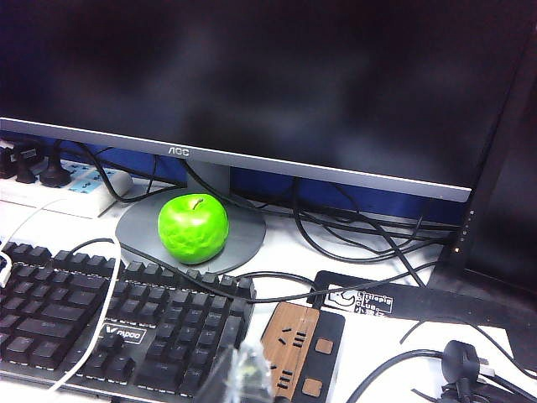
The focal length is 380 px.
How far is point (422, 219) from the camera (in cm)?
58.6
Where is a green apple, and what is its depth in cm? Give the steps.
Position in the image: (193, 220)
Edge pixels: (161, 239), (226, 217)
Apparent span = √((226 - 161)² + (239 - 217)²) = 69 px
Real span ≈ 7.5 cm
Distance = focal length × real span / apparent span = 380 × 7.5 / 69 = 41.3 cm
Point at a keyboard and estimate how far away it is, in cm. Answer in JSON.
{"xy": [166, 331], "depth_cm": 33.9}
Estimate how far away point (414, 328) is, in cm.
39.6
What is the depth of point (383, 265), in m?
0.50
